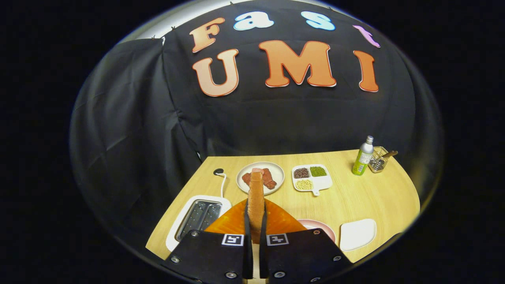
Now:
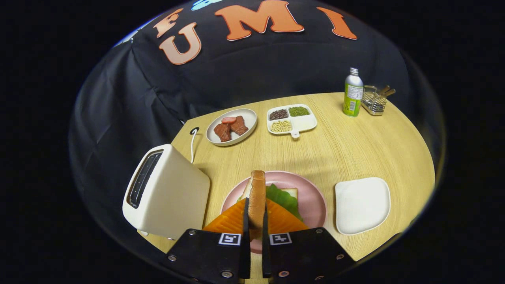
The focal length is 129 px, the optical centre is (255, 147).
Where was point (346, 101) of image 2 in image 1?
[356, 164]
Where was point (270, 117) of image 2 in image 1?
[295, 175]
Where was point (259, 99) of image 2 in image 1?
[282, 151]
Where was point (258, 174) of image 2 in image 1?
hidden
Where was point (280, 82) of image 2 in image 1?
[301, 136]
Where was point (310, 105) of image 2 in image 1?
[326, 164]
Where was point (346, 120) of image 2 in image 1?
[353, 178]
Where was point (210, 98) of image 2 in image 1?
[232, 138]
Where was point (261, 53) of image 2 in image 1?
[292, 106]
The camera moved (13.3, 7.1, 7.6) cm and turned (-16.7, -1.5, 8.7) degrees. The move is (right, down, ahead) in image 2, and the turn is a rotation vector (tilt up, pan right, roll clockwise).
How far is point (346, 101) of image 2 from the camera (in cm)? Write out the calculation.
In image 1: (356, 164)
Lens distortion: too large to triangulate
Depth ≈ 34.2 cm
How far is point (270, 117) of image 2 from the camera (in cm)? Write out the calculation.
In image 1: (295, 175)
Lens distortion: too large to triangulate
Depth ≈ 45.6 cm
